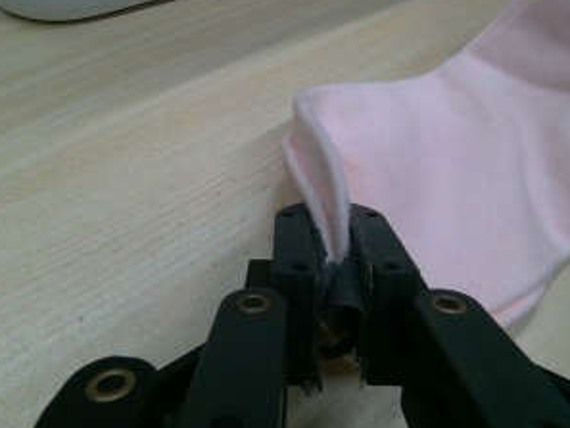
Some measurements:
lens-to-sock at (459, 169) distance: 12.5 cm.
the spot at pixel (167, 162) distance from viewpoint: 12.8 cm.
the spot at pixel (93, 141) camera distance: 12.8 cm.
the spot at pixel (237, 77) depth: 15.2 cm.
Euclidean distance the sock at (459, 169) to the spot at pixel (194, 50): 10.3 cm.
